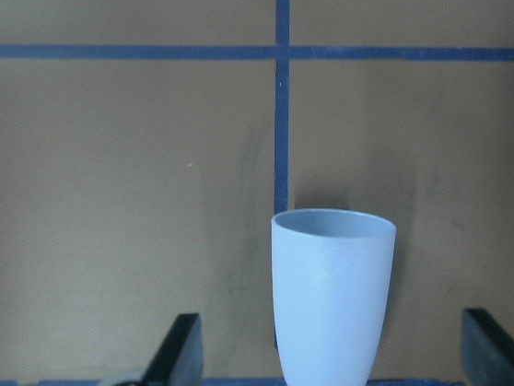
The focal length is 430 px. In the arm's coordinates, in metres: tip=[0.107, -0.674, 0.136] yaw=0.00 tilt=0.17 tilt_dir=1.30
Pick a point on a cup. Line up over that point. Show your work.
Cup: at (332, 308)
Spot straight below the gripper: (313, 278)
Gap right in the image ≈ 0.011 m
Gap up in the image ≈ -0.018 m
Image right, in the arm's axes = (cos(yaw), sin(yaw)) = (cos(0.00), sin(0.00)) = (1.000, 0.000)
Image up, in the arm's axes = (-sin(yaw), cos(yaw)) = (0.000, 1.000)
Move = gap right × image right + gap up × image up = 0.011 × (1.000, 0.000) + (-0.018) × (0.000, 1.000) = (0.011, -0.018) m
New position = tip + move = (0.107, -0.674) + (0.011, -0.018) = (0.118, -0.692) m
Length of the move = √(0.011² + (-0.018)²) = 0.021 m
Lined up before the move (within 0.02 m)? 0.021 ≥ 0.02, so no
